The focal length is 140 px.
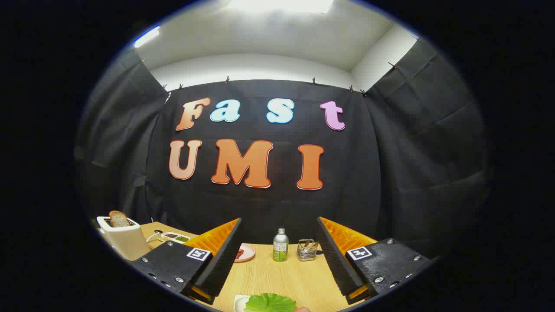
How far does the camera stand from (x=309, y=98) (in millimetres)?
978

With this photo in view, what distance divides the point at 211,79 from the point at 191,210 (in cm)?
147.5

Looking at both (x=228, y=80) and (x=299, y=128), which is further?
(x=228, y=80)

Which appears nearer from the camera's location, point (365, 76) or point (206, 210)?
point (206, 210)

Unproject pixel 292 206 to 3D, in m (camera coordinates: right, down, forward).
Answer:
(0.060, 0.296, 0.789)

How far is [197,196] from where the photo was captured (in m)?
0.782

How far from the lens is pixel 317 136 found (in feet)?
2.940

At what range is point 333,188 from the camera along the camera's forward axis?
2.716ft

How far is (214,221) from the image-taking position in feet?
2.464

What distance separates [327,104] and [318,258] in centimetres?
112.2

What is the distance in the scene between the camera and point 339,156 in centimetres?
87.6

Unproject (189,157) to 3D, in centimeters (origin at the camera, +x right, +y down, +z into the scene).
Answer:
(-62.5, -2.9, 82.5)

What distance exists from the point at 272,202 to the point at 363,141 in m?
0.780

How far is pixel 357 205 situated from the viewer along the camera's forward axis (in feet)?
2.584

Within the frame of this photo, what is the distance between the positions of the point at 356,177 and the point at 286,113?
679 mm

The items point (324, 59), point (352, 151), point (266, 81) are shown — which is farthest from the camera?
point (324, 59)

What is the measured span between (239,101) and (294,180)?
745mm

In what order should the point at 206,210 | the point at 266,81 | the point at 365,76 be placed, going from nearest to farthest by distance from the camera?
the point at 206,210 → the point at 266,81 → the point at 365,76

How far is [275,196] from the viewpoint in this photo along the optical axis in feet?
2.615

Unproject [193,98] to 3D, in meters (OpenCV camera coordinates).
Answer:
(-0.765, -0.630, 0.938)

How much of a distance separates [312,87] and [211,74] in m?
1.382

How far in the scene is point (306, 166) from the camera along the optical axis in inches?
33.28

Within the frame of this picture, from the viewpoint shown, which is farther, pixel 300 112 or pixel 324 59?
pixel 324 59
